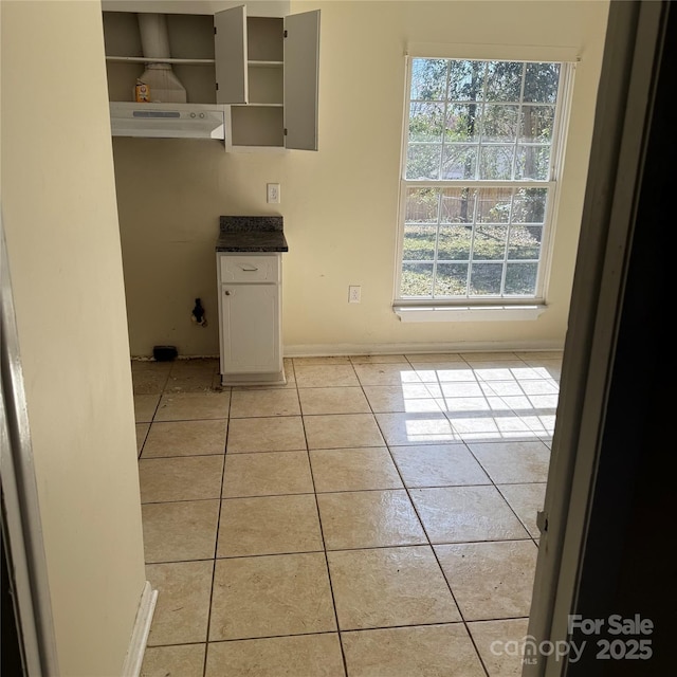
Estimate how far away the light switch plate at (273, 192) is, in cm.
401.2
